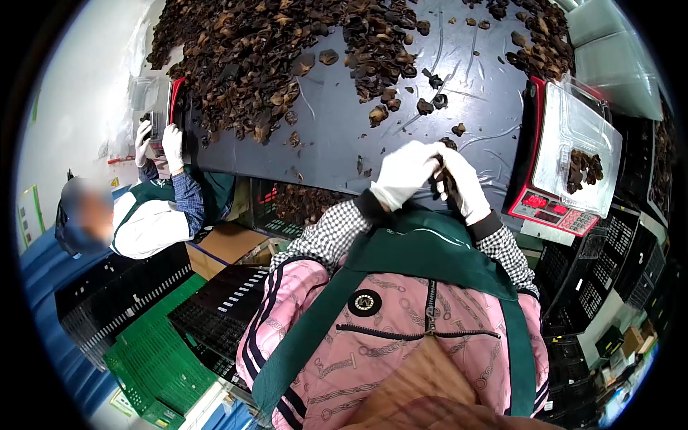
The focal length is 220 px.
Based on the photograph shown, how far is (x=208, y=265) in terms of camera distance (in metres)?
1.333

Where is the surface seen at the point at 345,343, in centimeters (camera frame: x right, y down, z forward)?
(-0.5, 10.9, 15.8)

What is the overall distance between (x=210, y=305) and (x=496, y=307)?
1046 millimetres

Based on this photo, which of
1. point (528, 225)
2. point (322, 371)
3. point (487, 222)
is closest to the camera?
point (322, 371)

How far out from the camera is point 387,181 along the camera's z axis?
381 mm

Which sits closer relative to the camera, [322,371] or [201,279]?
[322,371]

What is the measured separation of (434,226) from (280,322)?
0.316 metres

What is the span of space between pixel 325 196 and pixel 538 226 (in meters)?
0.768

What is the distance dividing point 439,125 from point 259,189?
32.09 inches

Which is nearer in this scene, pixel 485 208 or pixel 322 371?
pixel 322 371

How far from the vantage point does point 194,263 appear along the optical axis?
4.550 ft

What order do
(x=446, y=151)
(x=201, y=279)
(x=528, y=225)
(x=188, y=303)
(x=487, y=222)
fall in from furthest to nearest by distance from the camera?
(x=201, y=279)
(x=188, y=303)
(x=528, y=225)
(x=446, y=151)
(x=487, y=222)

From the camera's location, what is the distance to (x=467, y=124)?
0.405 meters

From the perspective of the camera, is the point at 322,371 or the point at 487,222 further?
the point at 487,222

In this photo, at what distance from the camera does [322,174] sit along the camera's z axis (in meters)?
0.545

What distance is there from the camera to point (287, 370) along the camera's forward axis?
15.5 centimetres

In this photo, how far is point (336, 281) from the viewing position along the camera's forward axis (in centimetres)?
23.7

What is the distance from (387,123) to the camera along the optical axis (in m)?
0.457

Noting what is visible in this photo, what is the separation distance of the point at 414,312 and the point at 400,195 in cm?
21.6

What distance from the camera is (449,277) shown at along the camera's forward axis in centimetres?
23.2

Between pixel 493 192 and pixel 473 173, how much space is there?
13.6 cm

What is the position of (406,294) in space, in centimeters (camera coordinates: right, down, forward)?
(5.8, 8.6, 21.0)

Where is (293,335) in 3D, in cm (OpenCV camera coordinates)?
(-5.6, 11.9, 18.2)
